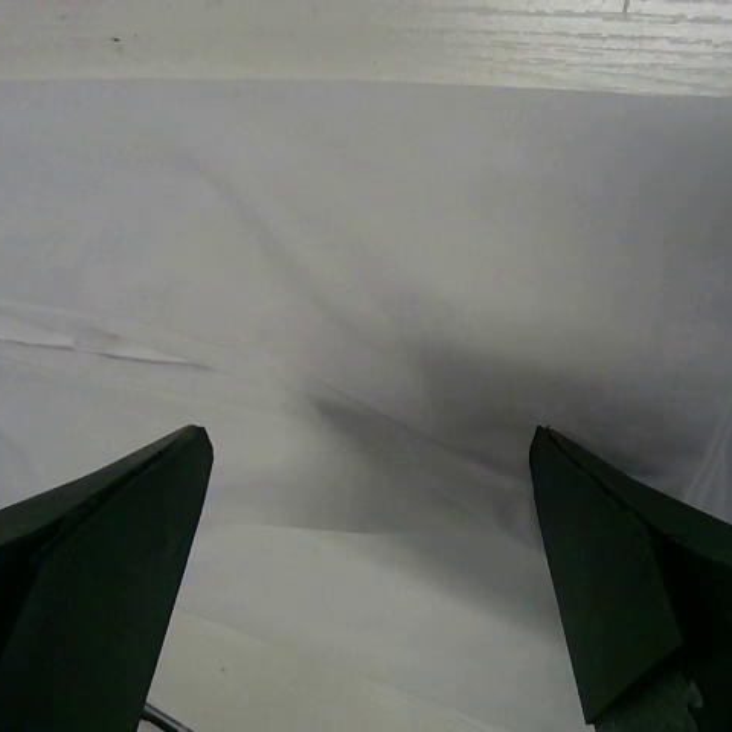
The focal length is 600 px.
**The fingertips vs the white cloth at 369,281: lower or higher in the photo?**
lower

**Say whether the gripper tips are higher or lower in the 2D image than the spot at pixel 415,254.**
lower

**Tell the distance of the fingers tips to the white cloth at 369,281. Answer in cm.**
5.0 cm

